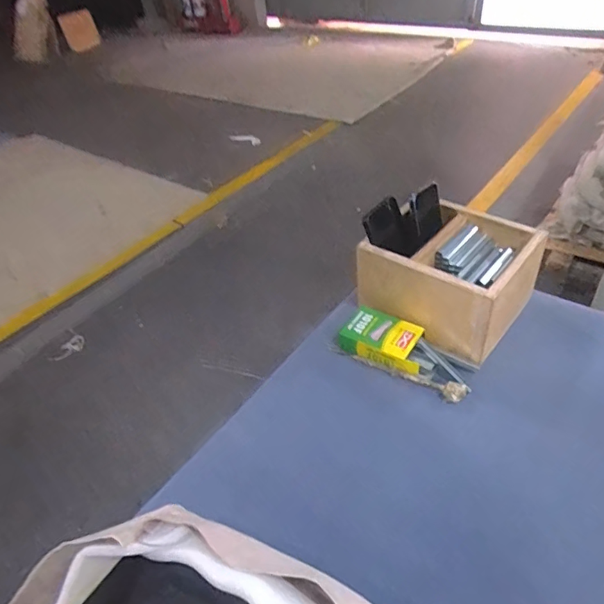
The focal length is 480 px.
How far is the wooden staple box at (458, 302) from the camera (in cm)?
75.8
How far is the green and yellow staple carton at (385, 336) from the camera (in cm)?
73.0
